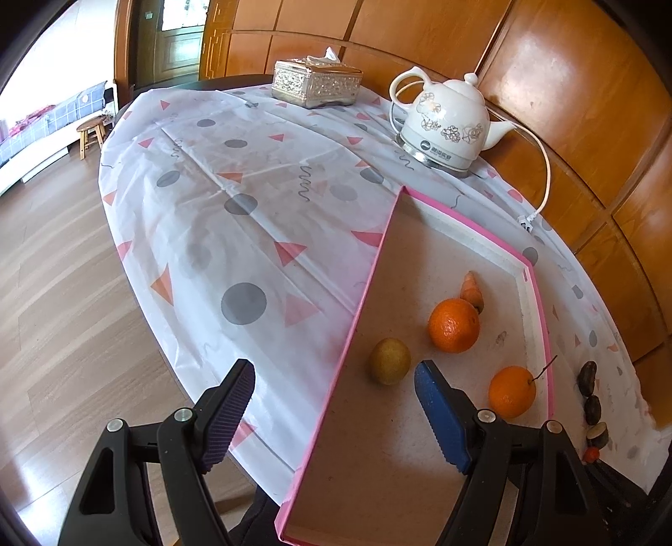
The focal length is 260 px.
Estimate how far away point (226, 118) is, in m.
0.328
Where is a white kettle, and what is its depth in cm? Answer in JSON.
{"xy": [449, 126], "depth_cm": 32.1}
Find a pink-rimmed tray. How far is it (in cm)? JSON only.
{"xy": [374, 478], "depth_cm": 12.0}
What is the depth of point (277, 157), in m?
0.280
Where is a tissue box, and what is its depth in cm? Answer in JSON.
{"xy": [309, 82], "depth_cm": 37.1}
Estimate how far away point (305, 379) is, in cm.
14.9
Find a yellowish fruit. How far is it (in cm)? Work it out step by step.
Location: (390, 357)
Endpoints: (375, 380), (403, 343)
Span in the image = √((403 - 375)² + (380 - 343)²) = 46 px
Physical span ≈ 2.7 cm
Depth = focal length · physical span / span in the image = 260 · 2.7 / 46 = 15.3 cm
